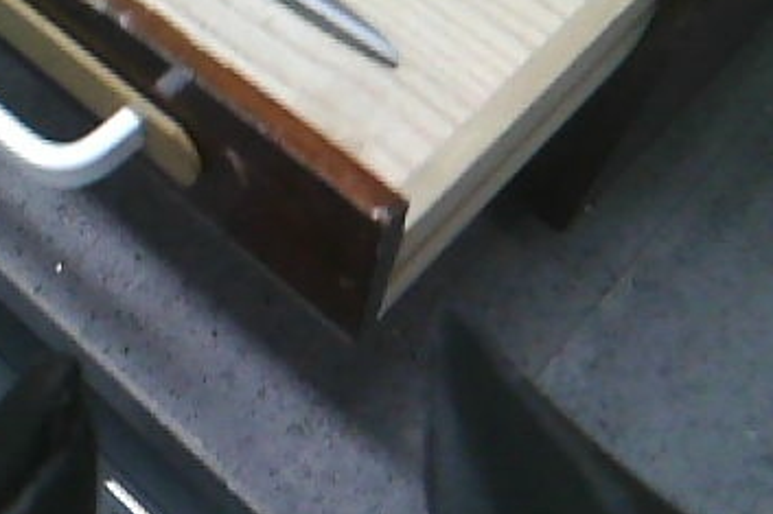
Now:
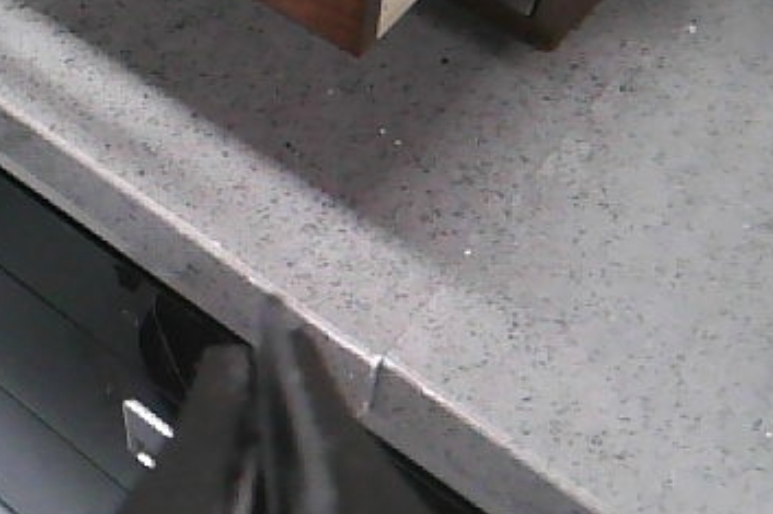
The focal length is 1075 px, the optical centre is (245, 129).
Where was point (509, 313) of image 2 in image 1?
out of view
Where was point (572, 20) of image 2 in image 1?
[589, 202]
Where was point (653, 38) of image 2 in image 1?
[672, 222]
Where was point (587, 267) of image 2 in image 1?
hidden
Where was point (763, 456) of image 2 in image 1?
out of view
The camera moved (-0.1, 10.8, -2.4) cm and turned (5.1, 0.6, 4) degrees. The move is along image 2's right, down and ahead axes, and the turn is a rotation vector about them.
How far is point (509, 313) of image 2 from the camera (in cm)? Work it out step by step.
In image 1: out of view, so can't triangulate
Estimated depth: about 38.8 cm
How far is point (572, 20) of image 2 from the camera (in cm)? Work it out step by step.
In image 1: (589, 202)
Lens distortion: small
With the camera's turn undone = (589, 202) rotated by (-5.1, -0.6, -4) degrees = (587, 274)
Parallax in y = 274 - 20 = 254 px
Pixels from centre = 274 - 129 = 145 px
Depth = (focal length * move down - pixels from centre * move ahead) / parallax = (1075 * 10.8 - 145 * (-2.4)) / 254 = (11610 - (-348)) / 254 = 11958 / 254 = 47.1 cm
